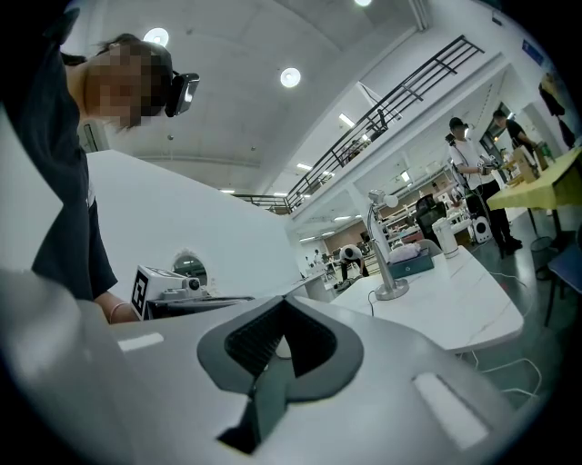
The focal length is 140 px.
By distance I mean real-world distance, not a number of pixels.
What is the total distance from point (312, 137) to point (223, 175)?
4330 millimetres

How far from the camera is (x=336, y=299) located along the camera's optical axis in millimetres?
730

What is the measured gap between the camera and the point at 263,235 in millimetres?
2386

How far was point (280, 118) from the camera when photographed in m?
4.262

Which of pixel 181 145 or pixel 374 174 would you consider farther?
pixel 181 145

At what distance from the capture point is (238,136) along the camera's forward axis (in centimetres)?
446.1

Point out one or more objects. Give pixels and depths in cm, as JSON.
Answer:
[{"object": "lamp", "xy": [392, 290], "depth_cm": 44.1}]

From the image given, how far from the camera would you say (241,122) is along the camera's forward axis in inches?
156.52

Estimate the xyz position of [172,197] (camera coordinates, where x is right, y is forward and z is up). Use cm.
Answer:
(-170.2, 165.5, 45.7)

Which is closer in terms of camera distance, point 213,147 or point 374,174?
point 374,174

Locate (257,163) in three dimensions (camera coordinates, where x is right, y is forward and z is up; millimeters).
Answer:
(-1403, 6001, 3063)

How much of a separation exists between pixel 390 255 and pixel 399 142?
296.8cm

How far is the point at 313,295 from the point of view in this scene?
1907 mm

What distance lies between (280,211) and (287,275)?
11.787ft

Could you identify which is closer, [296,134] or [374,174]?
[374,174]

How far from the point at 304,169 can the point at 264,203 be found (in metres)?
3.042

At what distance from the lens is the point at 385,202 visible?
1.613 ft

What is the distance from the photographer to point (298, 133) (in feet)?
13.996
